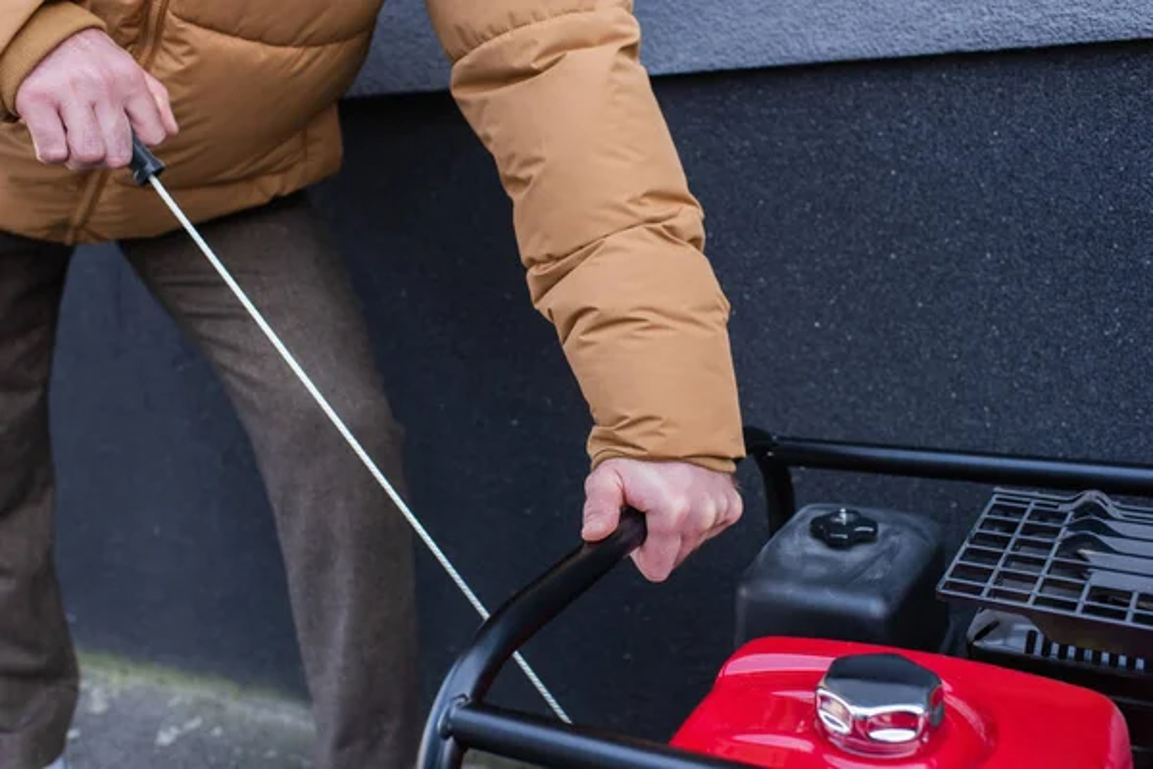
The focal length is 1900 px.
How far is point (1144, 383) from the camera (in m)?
1.446
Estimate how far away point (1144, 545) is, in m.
1.096
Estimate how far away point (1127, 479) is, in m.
1.117
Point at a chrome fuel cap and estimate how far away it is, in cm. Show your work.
Location: (879, 704)
Edges: (817, 700), (944, 708)
Span in pixels = √((944 − 817)² + (708 − 700)²) = 127 px
Physical span ≈ 6.5 cm
Depth = focal length × physical span ÷ span in pixels = 1900 × 6.5 ÷ 127 = 97.2 cm
